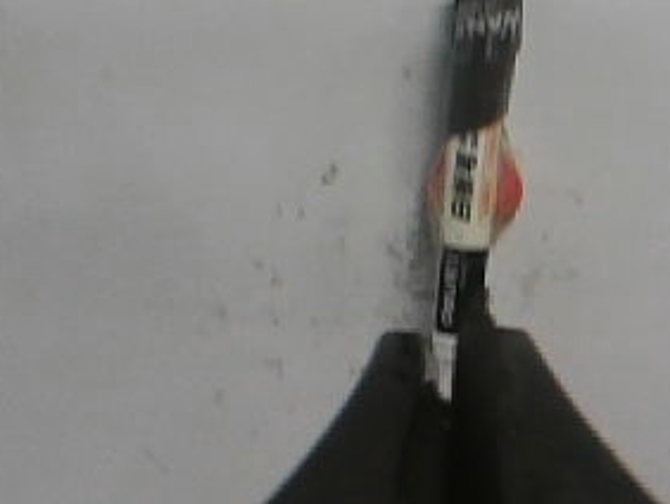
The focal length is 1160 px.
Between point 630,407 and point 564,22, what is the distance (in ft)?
0.41

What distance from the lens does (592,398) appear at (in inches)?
14.86

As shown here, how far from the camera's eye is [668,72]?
0.35m

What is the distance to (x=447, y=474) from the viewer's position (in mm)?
114

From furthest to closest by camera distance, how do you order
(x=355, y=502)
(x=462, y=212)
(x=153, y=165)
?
(x=153, y=165), (x=462, y=212), (x=355, y=502)

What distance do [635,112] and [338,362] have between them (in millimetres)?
124

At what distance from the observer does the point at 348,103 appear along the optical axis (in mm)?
364

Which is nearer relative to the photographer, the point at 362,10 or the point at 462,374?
the point at 462,374

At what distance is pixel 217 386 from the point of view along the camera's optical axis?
1.277ft

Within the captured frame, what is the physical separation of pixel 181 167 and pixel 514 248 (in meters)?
0.11

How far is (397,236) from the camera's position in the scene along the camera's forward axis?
37.2 centimetres

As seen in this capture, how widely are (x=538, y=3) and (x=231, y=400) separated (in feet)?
0.53

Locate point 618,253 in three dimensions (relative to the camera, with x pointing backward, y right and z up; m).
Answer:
(-0.366, 0.090, -0.001)

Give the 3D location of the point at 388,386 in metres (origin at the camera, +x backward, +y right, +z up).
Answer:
(-0.111, 0.005, -0.013)

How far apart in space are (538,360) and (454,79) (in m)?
0.23

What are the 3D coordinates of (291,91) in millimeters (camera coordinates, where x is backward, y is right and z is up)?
(-366, -14, 50)

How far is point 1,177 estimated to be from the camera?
0.38m

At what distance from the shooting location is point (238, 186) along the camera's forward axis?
374 mm

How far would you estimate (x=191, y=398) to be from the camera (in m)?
0.39

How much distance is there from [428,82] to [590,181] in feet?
0.20

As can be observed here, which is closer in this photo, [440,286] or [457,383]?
[457,383]

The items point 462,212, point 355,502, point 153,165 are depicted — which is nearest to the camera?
point 355,502
